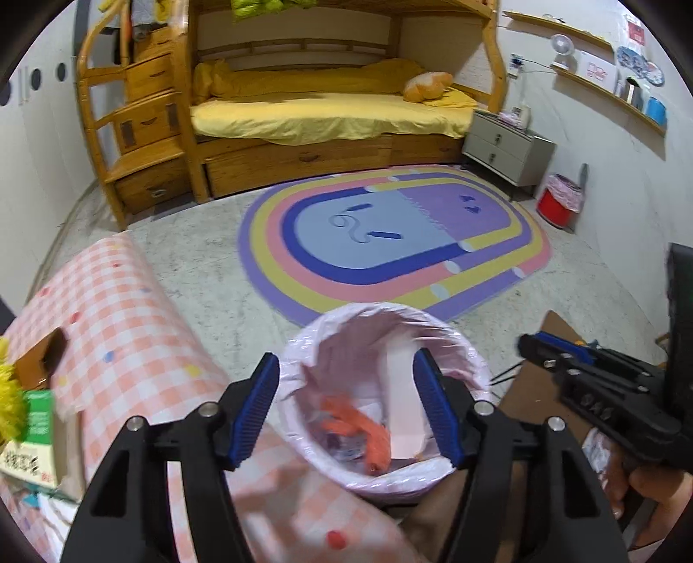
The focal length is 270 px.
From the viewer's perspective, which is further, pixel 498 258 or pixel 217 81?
pixel 217 81

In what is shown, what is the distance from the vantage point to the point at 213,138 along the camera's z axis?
87.8 cm

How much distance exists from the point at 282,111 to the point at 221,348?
3.223ft

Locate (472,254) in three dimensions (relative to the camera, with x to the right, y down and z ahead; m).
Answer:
(0.485, -0.147, 0.934)

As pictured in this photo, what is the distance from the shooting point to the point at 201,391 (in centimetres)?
17.2

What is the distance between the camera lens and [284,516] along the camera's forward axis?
0.11 meters

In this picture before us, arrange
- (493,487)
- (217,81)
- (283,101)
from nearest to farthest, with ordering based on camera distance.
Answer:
1. (493,487)
2. (283,101)
3. (217,81)

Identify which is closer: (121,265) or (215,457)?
(215,457)

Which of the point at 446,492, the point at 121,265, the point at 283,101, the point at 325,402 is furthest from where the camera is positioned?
the point at 283,101

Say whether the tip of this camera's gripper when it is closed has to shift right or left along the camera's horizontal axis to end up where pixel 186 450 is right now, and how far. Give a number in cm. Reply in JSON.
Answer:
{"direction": "left", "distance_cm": 4.5}

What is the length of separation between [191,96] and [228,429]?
1965mm

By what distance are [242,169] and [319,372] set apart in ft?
3.41

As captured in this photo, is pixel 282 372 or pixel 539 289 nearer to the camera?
pixel 282 372

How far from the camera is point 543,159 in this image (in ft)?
3.76

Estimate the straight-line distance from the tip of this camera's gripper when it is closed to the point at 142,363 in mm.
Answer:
164

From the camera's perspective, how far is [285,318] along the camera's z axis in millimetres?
702

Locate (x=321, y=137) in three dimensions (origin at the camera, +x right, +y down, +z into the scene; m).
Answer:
(-0.111, -0.706, 1.064)

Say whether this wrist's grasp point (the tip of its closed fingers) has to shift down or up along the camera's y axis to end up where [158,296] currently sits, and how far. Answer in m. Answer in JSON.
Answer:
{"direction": "up", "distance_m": 0.031}

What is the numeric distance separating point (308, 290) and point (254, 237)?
32.7 cm

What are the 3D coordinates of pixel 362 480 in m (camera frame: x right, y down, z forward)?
(0.018, 0.202, 0.235)

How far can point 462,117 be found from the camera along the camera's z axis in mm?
1297

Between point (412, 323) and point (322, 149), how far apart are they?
105.4 centimetres

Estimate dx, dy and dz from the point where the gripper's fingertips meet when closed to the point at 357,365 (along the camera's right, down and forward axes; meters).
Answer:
(0.021, 0.088, 0.312)

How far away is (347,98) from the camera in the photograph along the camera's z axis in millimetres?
1329

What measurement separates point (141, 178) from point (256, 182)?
1.934 ft

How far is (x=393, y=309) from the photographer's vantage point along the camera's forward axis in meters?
0.39

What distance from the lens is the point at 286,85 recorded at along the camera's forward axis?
1.53 meters
